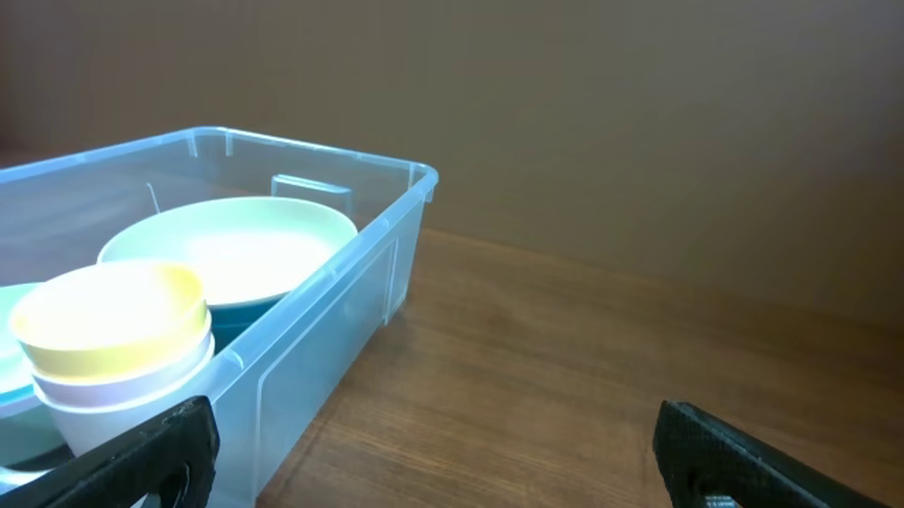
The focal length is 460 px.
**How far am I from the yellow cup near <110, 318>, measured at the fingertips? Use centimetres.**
About 18.7 centimetres.

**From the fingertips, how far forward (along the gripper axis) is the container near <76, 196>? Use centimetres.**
About 27.2 centimetres.

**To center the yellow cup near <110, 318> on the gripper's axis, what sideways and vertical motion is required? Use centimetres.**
Left by 15.2 centimetres, down by 4.1 centimetres.

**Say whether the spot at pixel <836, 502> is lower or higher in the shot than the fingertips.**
Lower.

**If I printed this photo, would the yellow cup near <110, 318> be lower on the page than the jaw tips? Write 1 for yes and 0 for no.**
0.

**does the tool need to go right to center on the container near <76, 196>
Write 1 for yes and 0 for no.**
0

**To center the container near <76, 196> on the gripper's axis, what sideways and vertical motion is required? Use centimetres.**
Left by 29.7 centimetres, down by 3.8 centimetres.

